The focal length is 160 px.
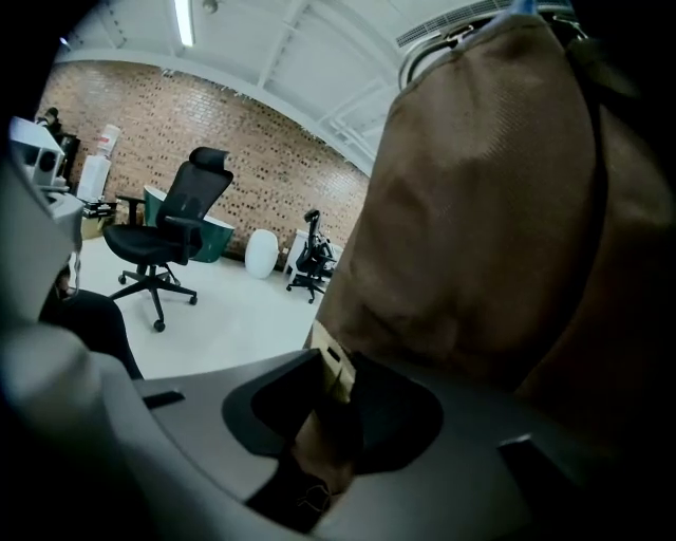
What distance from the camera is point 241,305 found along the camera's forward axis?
4.586 feet

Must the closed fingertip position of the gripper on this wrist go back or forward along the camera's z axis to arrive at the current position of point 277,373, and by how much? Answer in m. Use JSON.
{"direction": "back", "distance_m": 0.037}

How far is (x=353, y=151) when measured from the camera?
8.523 feet

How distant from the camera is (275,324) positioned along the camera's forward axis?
1.363 m

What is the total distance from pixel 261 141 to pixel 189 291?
2.353m

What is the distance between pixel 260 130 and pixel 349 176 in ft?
5.896

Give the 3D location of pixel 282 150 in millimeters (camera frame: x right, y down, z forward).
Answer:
(-890, -1929, 2163)

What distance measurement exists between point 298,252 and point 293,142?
1.887m

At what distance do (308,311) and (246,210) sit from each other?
1.846 meters

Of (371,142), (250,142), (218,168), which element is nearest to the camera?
(218,168)

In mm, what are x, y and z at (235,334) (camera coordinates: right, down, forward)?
(-770, 487, 1033)

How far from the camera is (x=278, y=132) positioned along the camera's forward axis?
200.8 cm

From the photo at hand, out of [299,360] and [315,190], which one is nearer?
[299,360]

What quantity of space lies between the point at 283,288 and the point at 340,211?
74.60 inches

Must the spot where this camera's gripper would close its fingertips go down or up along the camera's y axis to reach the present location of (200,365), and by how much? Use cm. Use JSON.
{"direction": "down", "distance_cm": 49.4}

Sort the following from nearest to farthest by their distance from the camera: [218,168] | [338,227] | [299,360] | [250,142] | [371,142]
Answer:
[299,360], [218,168], [250,142], [371,142], [338,227]

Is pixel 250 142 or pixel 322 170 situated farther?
pixel 322 170

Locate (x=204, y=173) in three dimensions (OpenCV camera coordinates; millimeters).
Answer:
(-963, -694, 852)

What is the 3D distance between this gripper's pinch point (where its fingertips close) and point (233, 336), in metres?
1.261

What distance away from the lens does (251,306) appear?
1.466 m

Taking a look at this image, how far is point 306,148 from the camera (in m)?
2.326

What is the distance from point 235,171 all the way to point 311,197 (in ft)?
4.345

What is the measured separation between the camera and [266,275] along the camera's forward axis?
7.412 feet

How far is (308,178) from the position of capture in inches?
100.58

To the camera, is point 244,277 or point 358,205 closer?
point 244,277

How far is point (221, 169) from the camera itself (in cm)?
86.1

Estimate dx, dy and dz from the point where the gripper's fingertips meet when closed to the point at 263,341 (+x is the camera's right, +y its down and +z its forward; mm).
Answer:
(-561, 502, 997)
